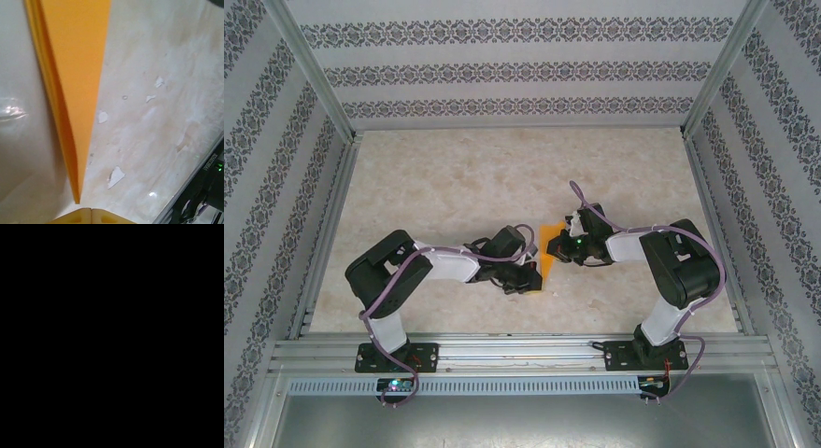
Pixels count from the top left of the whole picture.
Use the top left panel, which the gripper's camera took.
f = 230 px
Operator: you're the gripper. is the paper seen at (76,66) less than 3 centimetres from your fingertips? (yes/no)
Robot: No
